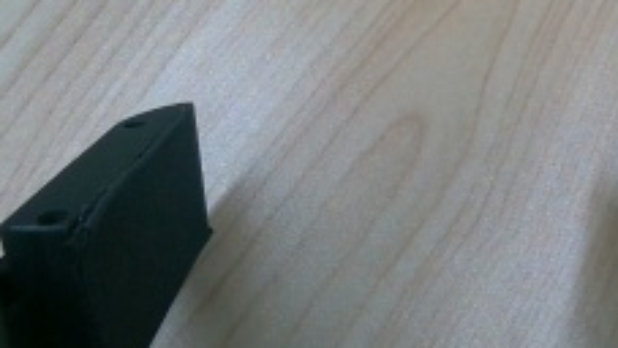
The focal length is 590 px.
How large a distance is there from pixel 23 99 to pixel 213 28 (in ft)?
0.126

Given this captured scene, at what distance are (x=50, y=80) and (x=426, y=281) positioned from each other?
8.2 centimetres

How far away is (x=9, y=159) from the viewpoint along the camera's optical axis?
0.115 meters

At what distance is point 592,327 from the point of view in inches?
3.58

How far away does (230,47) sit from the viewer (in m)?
0.119

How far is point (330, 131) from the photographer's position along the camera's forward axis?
110mm

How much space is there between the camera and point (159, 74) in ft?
0.390

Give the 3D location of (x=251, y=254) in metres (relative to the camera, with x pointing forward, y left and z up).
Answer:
(0.103, 0.009, -0.013)

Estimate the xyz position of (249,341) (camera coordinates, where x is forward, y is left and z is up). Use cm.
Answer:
(9.7, 0.9, -2.6)

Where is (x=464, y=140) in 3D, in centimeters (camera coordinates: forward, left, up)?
(10.6, -2.9, 0.6)

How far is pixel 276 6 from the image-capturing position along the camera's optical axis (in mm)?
122

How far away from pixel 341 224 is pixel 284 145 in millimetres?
19

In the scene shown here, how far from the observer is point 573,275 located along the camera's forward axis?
0.094 meters

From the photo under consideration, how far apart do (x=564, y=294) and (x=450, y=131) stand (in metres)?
0.034

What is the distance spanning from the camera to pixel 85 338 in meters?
0.068

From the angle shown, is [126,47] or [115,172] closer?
[115,172]

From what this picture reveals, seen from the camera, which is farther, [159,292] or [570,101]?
[570,101]

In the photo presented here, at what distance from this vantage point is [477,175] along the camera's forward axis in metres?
0.103

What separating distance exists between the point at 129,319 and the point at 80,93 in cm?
6.0

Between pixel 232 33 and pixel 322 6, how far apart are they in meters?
0.019

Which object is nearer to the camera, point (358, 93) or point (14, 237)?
point (14, 237)
